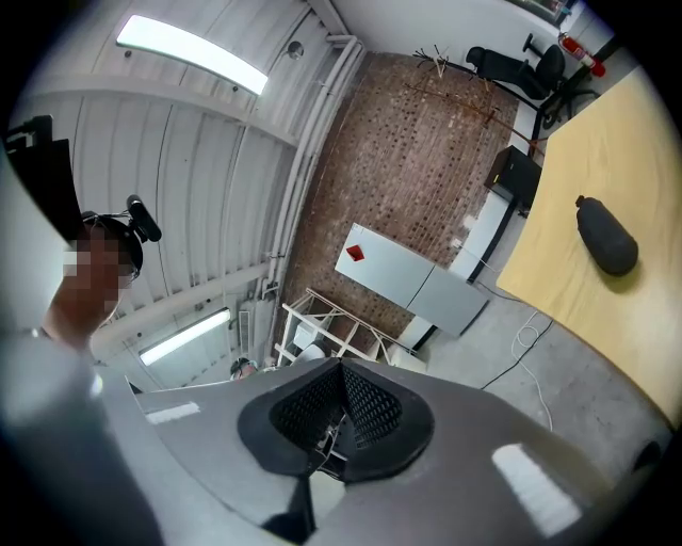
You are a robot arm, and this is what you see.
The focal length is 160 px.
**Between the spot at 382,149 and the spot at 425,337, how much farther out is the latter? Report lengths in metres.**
0.48

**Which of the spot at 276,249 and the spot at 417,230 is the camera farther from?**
spot at 276,249

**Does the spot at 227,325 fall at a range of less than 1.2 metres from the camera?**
No

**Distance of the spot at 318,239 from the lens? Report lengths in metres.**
2.35

